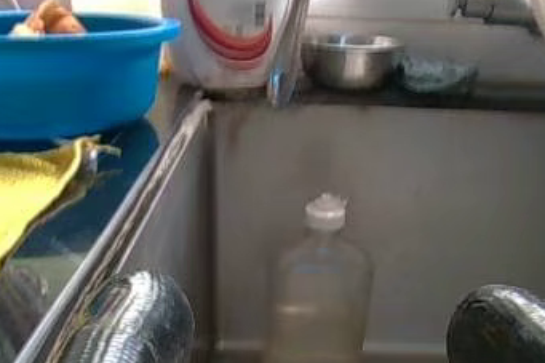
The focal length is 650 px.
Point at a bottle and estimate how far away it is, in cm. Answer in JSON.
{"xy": [320, 285], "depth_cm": 48.7}
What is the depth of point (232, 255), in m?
0.55
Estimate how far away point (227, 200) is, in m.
0.53
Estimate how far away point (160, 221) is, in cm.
31.7
